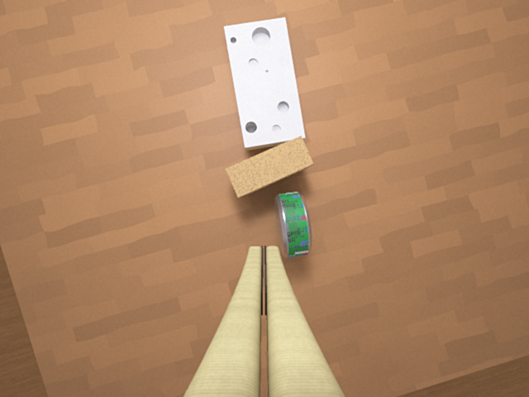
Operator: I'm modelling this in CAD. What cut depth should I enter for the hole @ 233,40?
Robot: 0.9 centimeters.
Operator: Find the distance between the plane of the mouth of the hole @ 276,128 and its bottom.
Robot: 0.5 centimeters.
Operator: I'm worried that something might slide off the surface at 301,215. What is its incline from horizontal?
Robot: 21 degrees.
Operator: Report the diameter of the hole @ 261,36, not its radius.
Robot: 2.7 centimeters.
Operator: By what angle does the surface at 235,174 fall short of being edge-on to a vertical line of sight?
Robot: 90 degrees.
